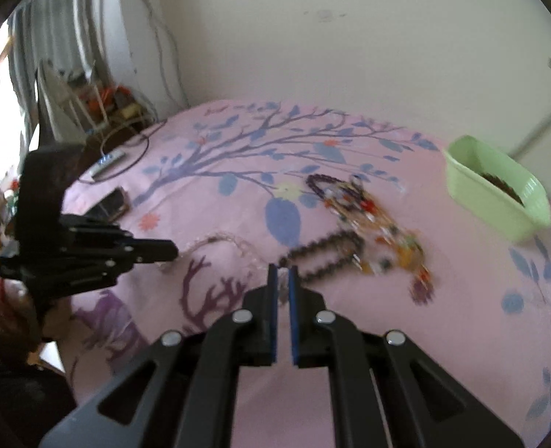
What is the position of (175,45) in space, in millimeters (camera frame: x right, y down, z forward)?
(-342, -595, 523)

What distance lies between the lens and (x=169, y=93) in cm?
63.6

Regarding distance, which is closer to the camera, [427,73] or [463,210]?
[463,210]

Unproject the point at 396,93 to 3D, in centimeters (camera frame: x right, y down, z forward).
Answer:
(21.4, -23.2, 30.8)

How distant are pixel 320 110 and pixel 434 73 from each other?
0.845 ft

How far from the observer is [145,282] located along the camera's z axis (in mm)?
193

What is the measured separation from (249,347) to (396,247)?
0.167 meters

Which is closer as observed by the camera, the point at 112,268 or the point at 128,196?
the point at 112,268

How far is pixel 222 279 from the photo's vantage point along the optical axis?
18.8 centimetres

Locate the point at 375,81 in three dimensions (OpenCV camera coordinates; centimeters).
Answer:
(17.9, -25.7, 32.0)

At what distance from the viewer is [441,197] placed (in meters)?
0.225

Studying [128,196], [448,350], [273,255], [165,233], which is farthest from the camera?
[128,196]

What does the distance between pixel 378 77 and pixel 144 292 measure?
468 millimetres

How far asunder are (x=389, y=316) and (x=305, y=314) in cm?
10.2

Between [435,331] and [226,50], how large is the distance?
0.677 m

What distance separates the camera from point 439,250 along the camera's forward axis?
175 millimetres

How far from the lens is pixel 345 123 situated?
1.277 feet

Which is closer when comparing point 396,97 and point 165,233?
point 165,233

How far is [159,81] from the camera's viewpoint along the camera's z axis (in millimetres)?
588

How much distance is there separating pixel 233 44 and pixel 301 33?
202mm

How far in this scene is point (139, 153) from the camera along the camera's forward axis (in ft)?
1.344

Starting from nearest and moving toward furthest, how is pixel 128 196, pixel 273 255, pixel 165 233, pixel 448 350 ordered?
1. pixel 448 350
2. pixel 273 255
3. pixel 165 233
4. pixel 128 196

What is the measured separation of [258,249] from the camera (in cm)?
20.6
